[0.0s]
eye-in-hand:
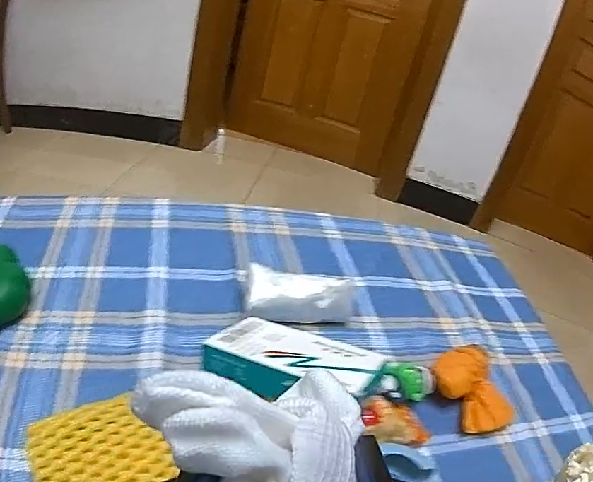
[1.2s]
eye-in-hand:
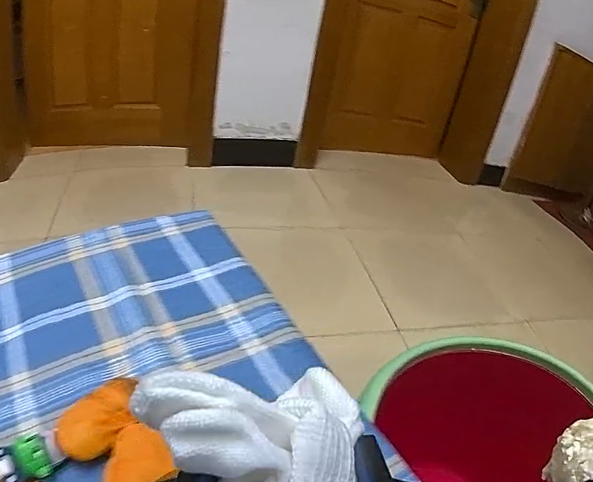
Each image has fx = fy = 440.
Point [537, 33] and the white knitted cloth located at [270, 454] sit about 2.27 metres from each other.
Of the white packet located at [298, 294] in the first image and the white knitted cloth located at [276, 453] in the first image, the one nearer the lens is the white knitted cloth.
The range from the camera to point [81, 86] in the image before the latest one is 1.78 metres.
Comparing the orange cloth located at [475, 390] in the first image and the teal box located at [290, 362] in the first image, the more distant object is the orange cloth.
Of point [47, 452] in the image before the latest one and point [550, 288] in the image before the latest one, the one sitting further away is point [550, 288] in the image before the latest one.
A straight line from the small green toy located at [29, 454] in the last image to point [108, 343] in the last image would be 0.10 metres long.
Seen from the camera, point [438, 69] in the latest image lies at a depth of 2.03 metres.
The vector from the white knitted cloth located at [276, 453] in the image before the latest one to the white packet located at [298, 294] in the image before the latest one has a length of 0.19 metres.
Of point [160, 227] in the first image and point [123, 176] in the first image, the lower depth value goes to point [160, 227] in the first image.
